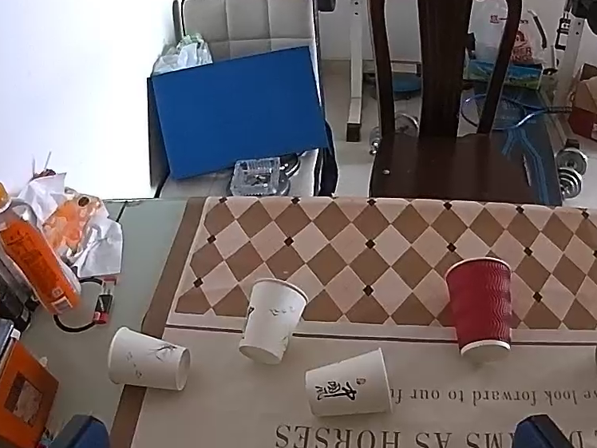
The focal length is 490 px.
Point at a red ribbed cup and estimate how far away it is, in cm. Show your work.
Location: (479, 307)
Edges: (475, 258), (487, 360)
Span in the image = √((487 − 475)² + (360 − 258)²) = 103 px
Physical span ≈ 12.7 cm
Distance = focal length × physical span / span in the image = 490 × 12.7 / 103 = 60.4 cm
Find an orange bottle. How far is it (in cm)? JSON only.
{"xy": [29, 248], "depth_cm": 58.1}
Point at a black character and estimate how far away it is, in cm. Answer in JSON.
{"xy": [347, 387], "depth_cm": 52.9}
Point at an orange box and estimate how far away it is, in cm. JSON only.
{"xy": [16, 400], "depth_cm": 52.2}
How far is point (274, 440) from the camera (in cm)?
55.7
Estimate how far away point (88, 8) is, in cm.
85.4
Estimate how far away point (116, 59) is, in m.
1.004
